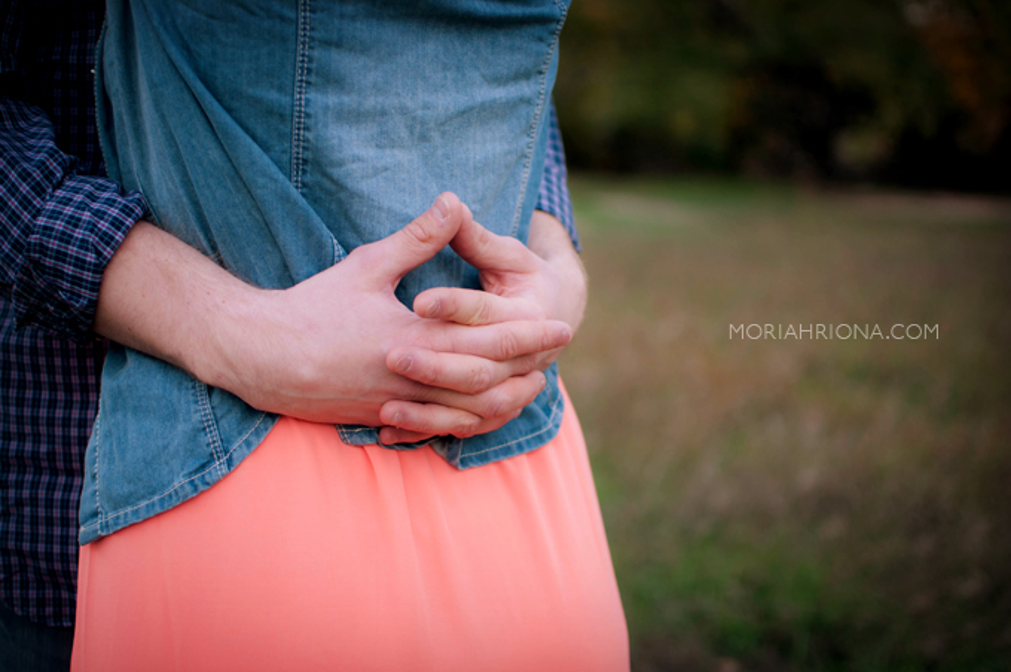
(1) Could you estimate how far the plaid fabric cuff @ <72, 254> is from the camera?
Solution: 0.469 meters
